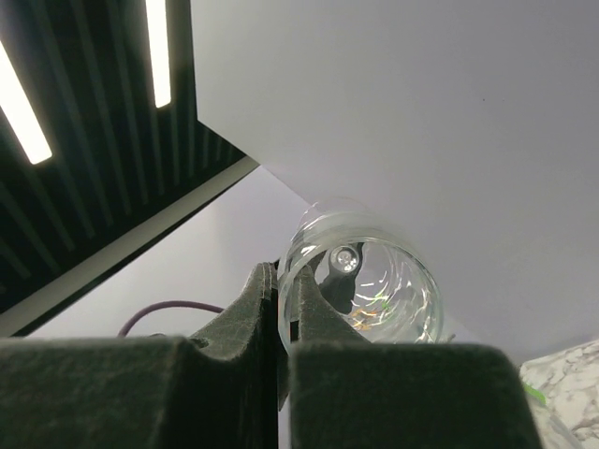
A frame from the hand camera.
Q1. How far away does the surface at (295,82) sit from the point where this was shot (centimetres)? Use a full sentence.
A1. The distance from the camera to the surface at (295,82) is 84.8 centimeters.

Q2. For this image, determine the depth of the surface at (445,195). Answer in centimetres. Use a full sentence.
A2. Along the camera's viewing axis, the surface at (445,195) is 79.2 centimeters out.

Q3. I'm checking: the surface at (104,303) further than 50 centimeters from the camera? Reply YES or NO.
A3. YES

Q4. Which is closer to where the photo was taken from, the surface at (404,164) or the surface at (208,408)? Use a full sentence.
A4. From the camera's viewpoint, the closer of the surface at (404,164) and the surface at (208,408) is the surface at (208,408).

Q5. Need to know how much deeper the surface at (280,247) is than the surface at (387,164). Answer in centimetres. Use a full sentence.
A5. The extra depth of the surface at (280,247) over the surface at (387,164) is 19.0 centimeters.

Q6. Estimate, in the real 3D scene, the distance from the surface at (445,195) to the surface at (208,408). Answer in centimetres. Use a full sentence.
A6. The straight-line distance between the surface at (445,195) and the surface at (208,408) is 82.0 centimeters.

Q7. Estimate the real-world distance between the surface at (280,247) and the surface at (387,164). Answer in centimetres. Use a full sentence.
A7. Between the surface at (280,247) and the surface at (387,164), the distance is 37.5 centimeters.

